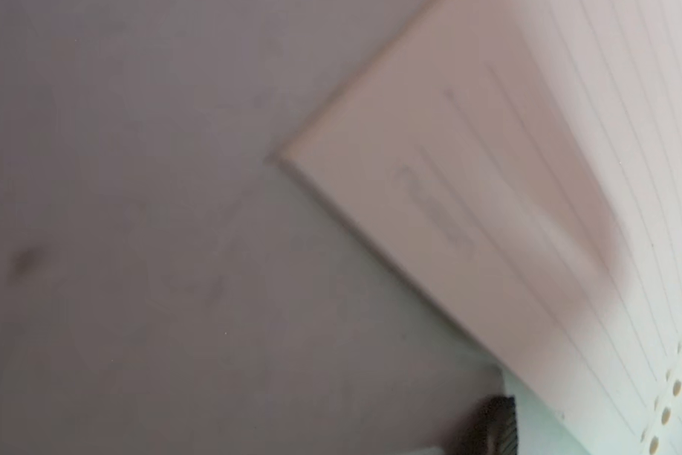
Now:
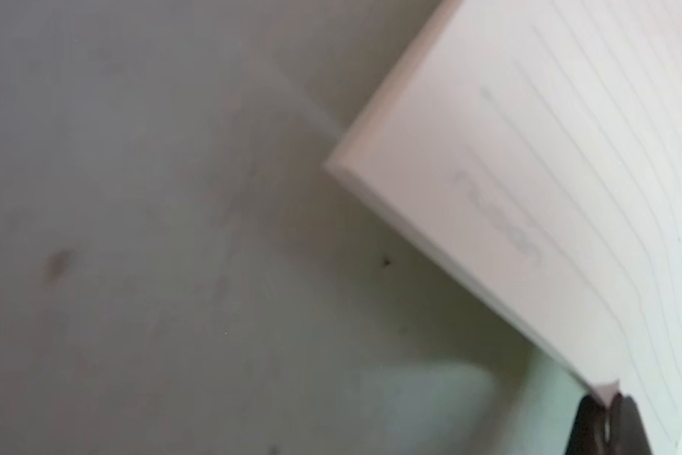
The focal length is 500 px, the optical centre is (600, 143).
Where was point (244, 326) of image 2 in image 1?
[236, 329]
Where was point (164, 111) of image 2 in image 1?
[176, 83]
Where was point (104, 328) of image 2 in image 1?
[76, 331]
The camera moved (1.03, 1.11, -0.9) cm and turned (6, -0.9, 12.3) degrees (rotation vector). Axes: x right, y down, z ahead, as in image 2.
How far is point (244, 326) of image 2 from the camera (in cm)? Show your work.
In image 1: (236, 329)
Lens distortion: small, but non-square pixels can throw off triangulation
Depth: about 6.0 cm
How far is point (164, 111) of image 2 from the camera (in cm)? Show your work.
In image 1: (176, 83)
Lens distortion: small
Corrected for the turn = (176, 83) rotated by (-6, 0.9, -12.3) degrees = (191, 225)
Parallax in y = 225 - 111 = 114 px
Pixels from centre = 225 - 143 = 82 px
Depth = (focal length * move down - pixels from centre * move ahead) / parallax = (500 * 1.11 - 82 * (-0.9)) / 114 = (555 - (-73.8)) / 114 = 628.8 / 114 = 5.5 cm
